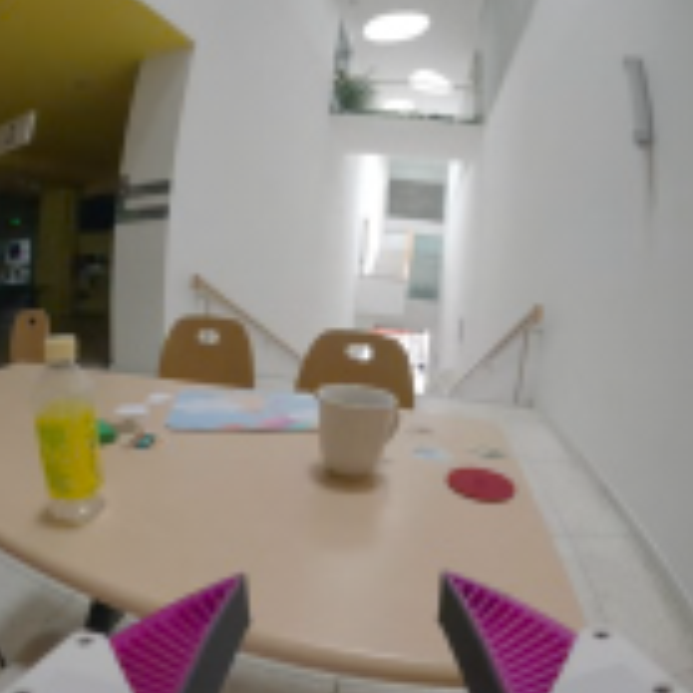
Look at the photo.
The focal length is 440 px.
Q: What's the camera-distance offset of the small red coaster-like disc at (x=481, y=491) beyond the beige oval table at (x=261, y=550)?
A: 0.15 m
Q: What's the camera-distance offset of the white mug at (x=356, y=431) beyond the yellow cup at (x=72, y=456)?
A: 0.14 m
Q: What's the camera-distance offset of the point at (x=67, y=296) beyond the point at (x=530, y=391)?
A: 3.85 m
